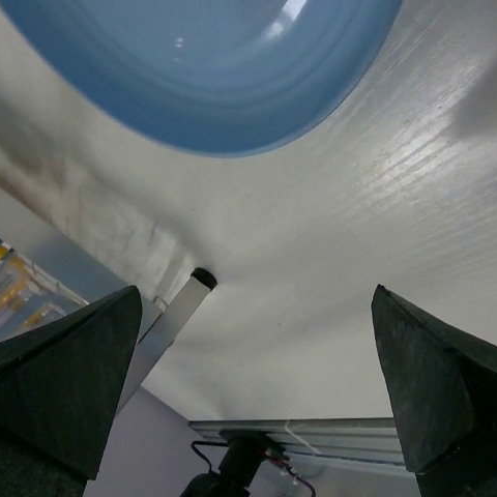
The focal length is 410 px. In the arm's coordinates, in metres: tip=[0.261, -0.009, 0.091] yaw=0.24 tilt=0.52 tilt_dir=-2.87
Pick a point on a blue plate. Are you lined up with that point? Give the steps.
Blue plate: at (209, 77)
Going straight down, the gripper lands at: (344, 169)
Error right in the picture ≈ -0.072 m
Error up in the picture ≈ 0.029 m
Picture right, in the arm's axes = (cos(yaw), sin(yaw)) = (cos(0.24), sin(0.24)) = (0.971, 0.238)
Picture up, in the arm's axes = (-sin(yaw), cos(yaw)) = (-0.238, 0.971)
Move = error right × picture right + error up × picture up = -0.072 × (0.971, 0.238) + 0.029 × (-0.238, 0.971) = (-0.077, 0.011) m
Target = tip + move = (0.261, -0.009) + (-0.077, 0.011) = (0.184, 0.002) m
Distance to move = √((-0.077)² + 0.011²) = 0.078 m
Lined up (within 0.02 m)? 0.078 ≥ 0.02, so no
